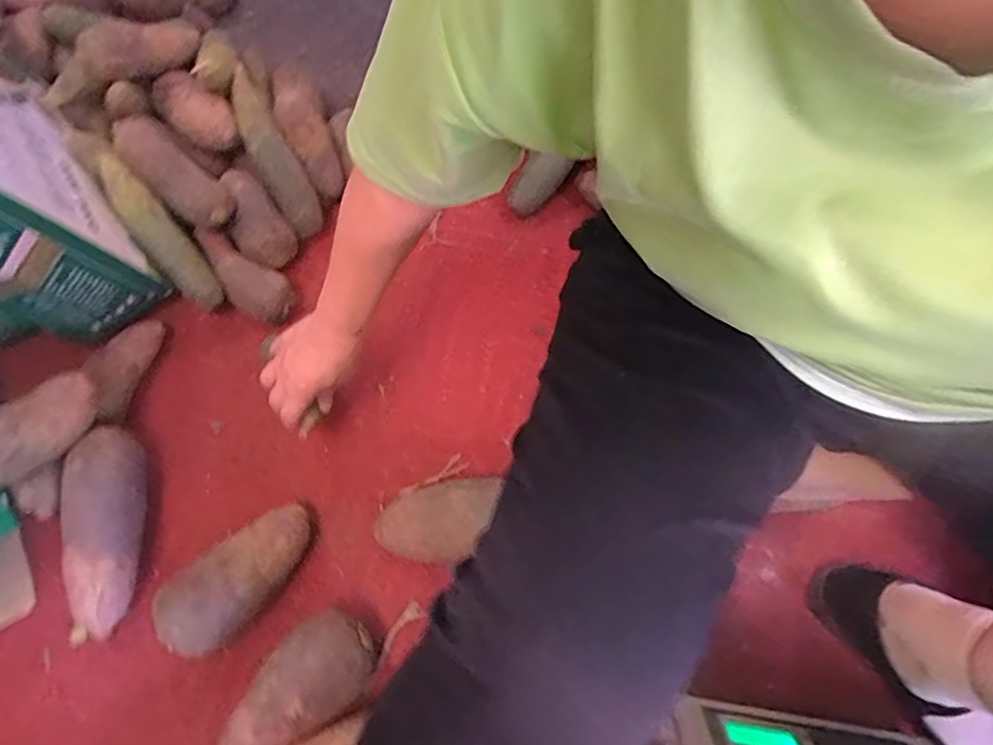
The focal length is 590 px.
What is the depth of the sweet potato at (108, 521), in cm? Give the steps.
Edges: (103, 425), (103, 640)
Physical size ≈ 22.6 cm
Size in pixels = 640 - 425 = 215 px
Distance = focal length · physical size / size in pixels = 590 · 22.6 / 215 = 62.0 cm
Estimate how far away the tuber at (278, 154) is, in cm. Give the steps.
Edges: (234, 69), (319, 231)
Physical size ≈ 23.8 cm
Size in pixels = √((319 - 234)² + (231 - 69)²) = 183 px
Distance = focal length · physical size / size in pixels = 590 · 23.8 / 183 = 76.7 cm
